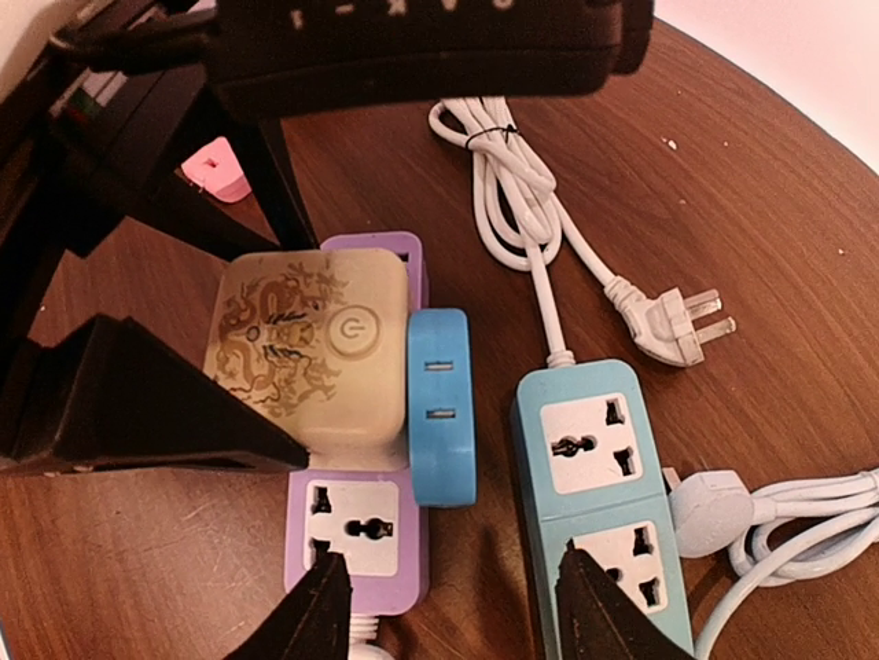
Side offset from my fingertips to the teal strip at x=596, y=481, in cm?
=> 5.1 centimetres right or so.
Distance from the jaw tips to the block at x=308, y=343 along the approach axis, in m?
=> 0.042 metres ahead.
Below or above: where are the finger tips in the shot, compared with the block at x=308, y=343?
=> In the shot, the finger tips are below the block at x=308, y=343.
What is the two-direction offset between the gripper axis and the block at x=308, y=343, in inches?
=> It's 1.5 inches left and 1.4 inches up.
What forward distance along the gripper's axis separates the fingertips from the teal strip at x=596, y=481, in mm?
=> Around 56 millimetres forward.
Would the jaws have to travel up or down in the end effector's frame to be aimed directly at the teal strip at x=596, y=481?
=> You'd move down.
